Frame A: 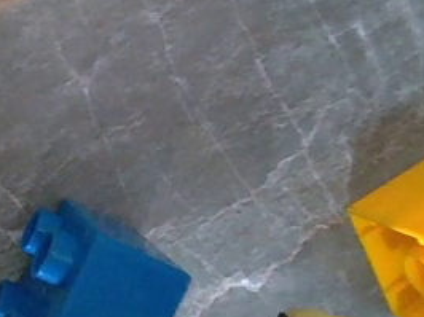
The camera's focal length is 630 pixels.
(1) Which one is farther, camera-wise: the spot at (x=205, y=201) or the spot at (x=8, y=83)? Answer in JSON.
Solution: {"result": "spot at (x=205, y=201)"}
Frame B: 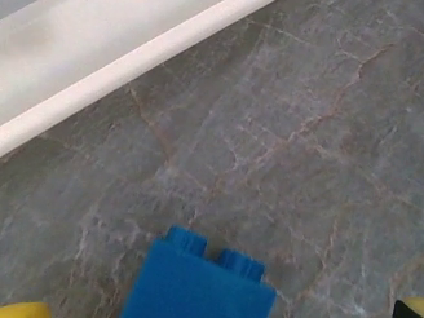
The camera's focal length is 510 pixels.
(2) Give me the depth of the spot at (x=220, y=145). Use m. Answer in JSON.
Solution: {"result_m": 0.156}
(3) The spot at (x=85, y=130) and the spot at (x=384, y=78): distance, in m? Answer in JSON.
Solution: {"result_m": 0.096}
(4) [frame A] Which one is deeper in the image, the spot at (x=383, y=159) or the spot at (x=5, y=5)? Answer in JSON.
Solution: {"result": "spot at (x=383, y=159)"}
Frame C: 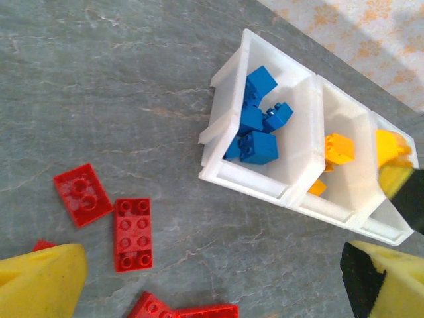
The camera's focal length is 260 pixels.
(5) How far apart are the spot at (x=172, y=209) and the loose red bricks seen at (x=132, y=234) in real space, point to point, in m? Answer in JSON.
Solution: {"result_m": 0.056}
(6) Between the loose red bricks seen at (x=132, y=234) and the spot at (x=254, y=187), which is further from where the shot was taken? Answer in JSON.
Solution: {"result": "spot at (x=254, y=187)"}
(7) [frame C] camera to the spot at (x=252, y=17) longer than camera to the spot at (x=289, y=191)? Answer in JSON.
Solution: {"result": true}
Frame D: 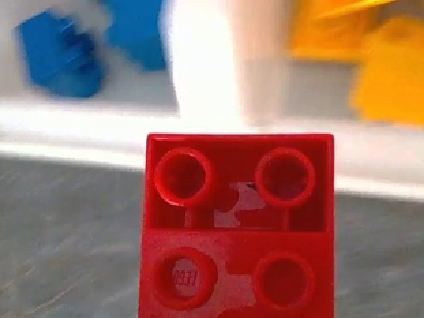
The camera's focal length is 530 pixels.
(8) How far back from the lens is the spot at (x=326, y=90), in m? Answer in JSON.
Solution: {"result_m": 0.221}
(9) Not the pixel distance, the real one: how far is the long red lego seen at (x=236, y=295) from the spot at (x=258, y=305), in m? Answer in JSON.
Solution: {"result_m": 0.004}
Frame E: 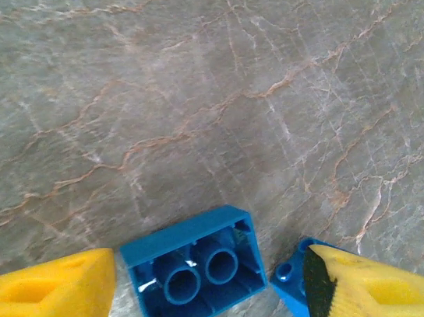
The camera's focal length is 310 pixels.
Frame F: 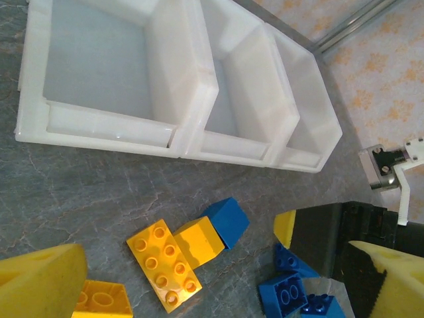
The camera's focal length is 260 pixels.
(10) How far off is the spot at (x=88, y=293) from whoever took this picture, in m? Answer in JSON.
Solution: {"result_m": 0.159}
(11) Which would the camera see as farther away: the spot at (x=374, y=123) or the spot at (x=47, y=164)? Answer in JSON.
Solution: {"result": "spot at (x=374, y=123)"}
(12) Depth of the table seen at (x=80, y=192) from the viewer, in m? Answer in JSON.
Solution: {"result_m": 0.195}
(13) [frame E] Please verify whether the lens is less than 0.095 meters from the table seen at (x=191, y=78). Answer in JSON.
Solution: {"result": false}
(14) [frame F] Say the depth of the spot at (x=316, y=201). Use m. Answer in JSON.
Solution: {"result_m": 0.406}
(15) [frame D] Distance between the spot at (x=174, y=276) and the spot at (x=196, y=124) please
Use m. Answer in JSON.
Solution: {"result_m": 0.105}
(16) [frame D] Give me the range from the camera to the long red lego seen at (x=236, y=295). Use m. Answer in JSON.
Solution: {"result_m": 0.082}
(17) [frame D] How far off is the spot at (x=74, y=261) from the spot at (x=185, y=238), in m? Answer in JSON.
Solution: {"result_m": 0.177}
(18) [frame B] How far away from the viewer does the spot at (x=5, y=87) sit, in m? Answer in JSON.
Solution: {"result_m": 0.113}
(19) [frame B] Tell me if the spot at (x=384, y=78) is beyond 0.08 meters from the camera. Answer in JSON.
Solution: {"result": true}
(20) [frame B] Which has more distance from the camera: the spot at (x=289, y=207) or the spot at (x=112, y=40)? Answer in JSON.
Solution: {"result": "spot at (x=289, y=207)"}
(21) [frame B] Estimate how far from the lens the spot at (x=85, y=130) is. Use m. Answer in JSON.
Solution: {"result_m": 0.152}
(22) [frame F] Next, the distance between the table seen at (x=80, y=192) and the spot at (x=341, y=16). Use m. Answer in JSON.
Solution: {"result_m": 0.774}
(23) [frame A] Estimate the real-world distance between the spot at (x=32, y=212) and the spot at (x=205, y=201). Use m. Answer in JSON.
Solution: {"result_m": 0.039}
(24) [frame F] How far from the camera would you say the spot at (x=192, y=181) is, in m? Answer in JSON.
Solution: {"result_m": 0.266}
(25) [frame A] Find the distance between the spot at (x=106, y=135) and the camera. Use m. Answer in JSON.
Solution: {"result_m": 0.133}
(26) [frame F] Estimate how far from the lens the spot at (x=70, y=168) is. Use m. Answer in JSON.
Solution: {"result_m": 0.197}
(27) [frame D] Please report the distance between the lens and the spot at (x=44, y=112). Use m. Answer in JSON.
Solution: {"result_m": 0.215}
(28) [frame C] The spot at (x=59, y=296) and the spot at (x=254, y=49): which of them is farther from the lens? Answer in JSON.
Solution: {"result": "spot at (x=254, y=49)"}
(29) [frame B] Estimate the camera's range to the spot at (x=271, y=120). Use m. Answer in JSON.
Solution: {"result_m": 0.159}
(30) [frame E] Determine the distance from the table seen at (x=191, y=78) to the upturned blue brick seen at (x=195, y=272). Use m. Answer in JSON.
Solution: {"result_m": 0.077}
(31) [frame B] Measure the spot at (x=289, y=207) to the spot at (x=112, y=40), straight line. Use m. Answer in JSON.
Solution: {"result_m": 0.073}
